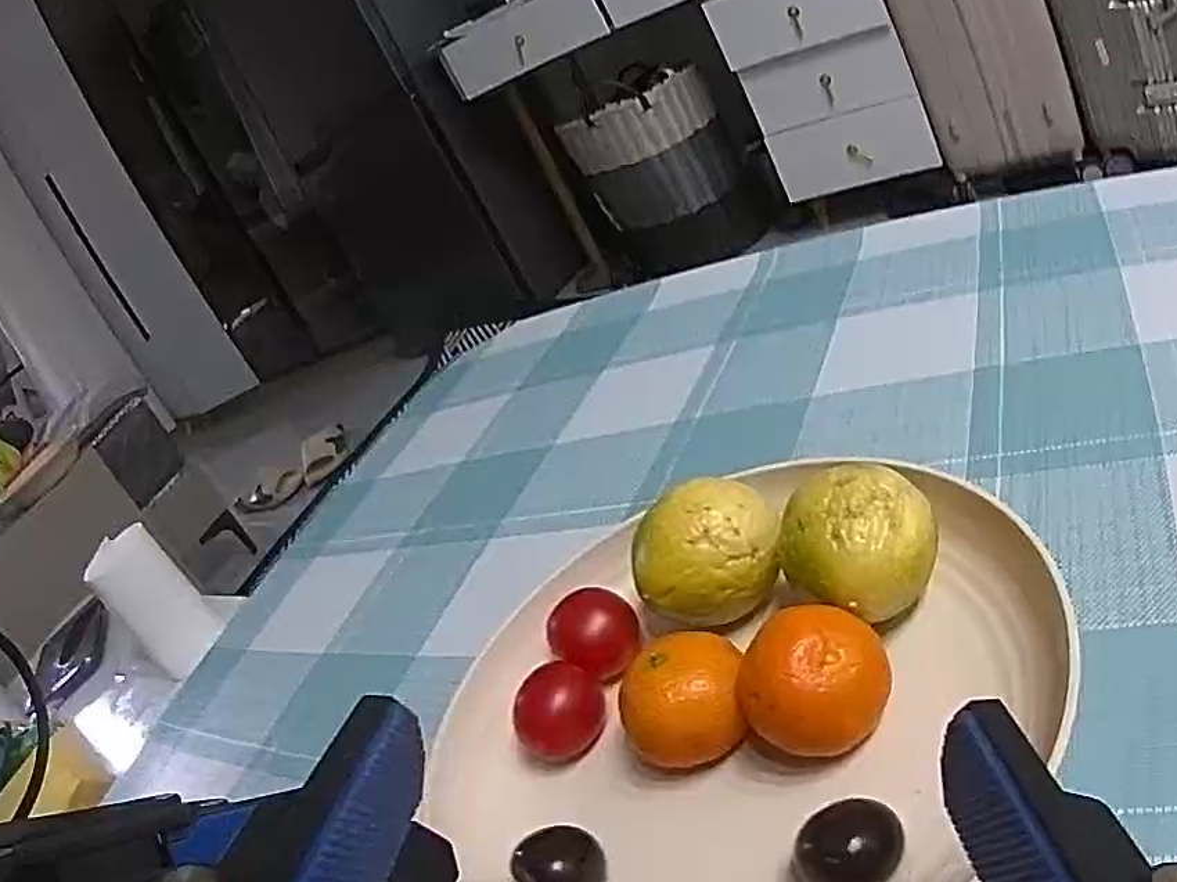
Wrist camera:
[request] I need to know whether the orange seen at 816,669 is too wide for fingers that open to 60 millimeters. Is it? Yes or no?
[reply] No
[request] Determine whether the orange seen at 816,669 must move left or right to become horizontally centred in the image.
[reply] left
